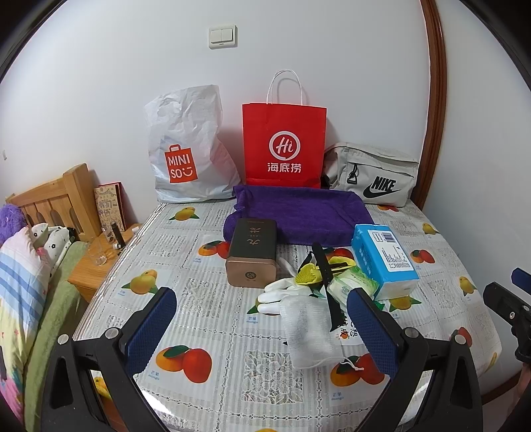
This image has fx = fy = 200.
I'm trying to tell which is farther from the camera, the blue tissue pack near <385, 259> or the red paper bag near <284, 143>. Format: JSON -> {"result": "red paper bag"}
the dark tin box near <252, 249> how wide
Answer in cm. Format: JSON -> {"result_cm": 7.7}
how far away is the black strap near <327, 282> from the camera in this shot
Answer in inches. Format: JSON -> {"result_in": 10.8}
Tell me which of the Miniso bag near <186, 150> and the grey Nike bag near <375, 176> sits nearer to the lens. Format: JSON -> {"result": "Miniso bag"}
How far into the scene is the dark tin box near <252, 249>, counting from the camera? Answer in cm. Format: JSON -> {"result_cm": 33.0}
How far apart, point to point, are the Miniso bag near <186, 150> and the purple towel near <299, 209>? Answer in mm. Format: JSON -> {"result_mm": 333}
